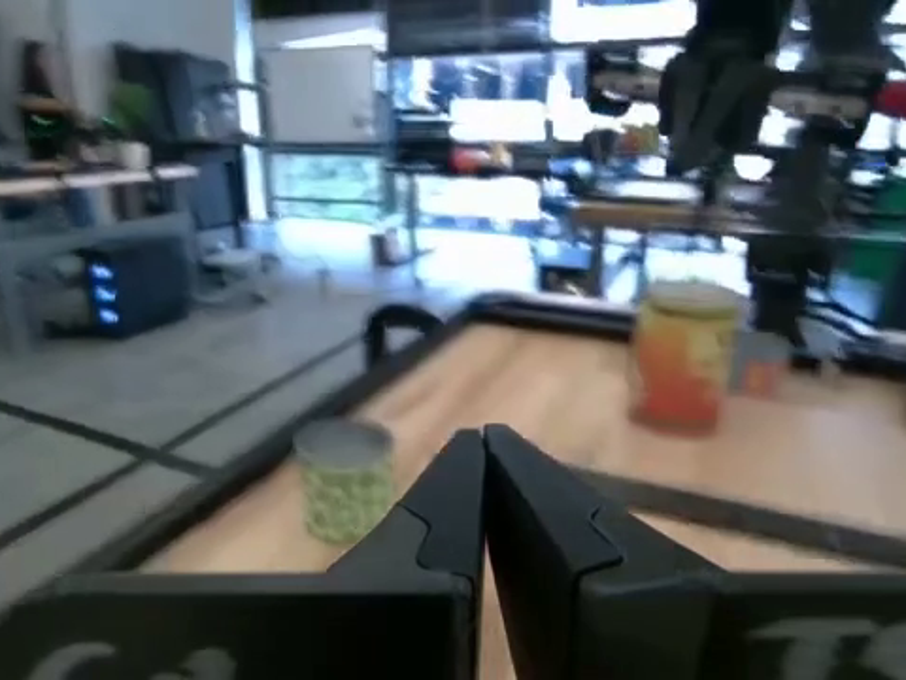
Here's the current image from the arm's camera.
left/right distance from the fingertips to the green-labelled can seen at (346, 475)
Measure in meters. Roughly 0.059 m to the left for the green-labelled can seen at (346, 475).
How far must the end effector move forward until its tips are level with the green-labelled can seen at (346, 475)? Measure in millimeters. 233 mm in the pointing direction.
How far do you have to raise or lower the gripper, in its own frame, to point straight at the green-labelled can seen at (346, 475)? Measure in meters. The up/down offset of the green-labelled can seen at (346, 475) from the tool axis, in the gripper frame, is 0.149 m down.
